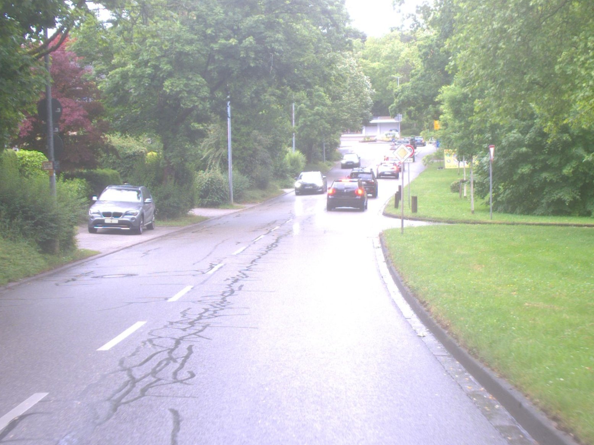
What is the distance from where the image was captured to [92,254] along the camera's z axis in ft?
106

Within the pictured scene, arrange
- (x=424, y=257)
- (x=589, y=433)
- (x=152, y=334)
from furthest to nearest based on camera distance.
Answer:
(x=424, y=257) > (x=152, y=334) > (x=589, y=433)

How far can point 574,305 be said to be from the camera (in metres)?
16.0

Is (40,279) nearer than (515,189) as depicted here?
Yes

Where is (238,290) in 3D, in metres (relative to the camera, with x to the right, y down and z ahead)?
(-0.95, 1.11, 21.43)

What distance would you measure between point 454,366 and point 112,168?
134 ft

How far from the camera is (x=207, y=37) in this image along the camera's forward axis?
47771 millimetres

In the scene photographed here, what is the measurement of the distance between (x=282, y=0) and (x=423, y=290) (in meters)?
29.9

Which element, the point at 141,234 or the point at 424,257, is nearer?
the point at 424,257

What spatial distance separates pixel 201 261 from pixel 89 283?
213 inches

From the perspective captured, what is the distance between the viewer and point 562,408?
866 centimetres

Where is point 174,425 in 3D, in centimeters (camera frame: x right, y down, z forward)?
(-85, 140, 908)

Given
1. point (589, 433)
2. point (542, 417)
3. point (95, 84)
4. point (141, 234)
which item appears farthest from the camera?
point (95, 84)

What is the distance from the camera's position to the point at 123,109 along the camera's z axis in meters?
53.2

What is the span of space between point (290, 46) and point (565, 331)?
36.5 metres

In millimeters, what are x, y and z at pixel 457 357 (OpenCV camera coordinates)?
(1628, 1362, 13311)

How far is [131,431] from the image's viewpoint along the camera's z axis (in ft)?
28.6

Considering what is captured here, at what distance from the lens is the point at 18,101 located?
2839cm

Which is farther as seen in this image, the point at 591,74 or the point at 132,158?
the point at 132,158

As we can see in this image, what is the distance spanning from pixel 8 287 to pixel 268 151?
52598 millimetres

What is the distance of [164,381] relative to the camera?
36.5 feet

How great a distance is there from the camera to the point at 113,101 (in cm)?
5419

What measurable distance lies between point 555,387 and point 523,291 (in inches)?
349
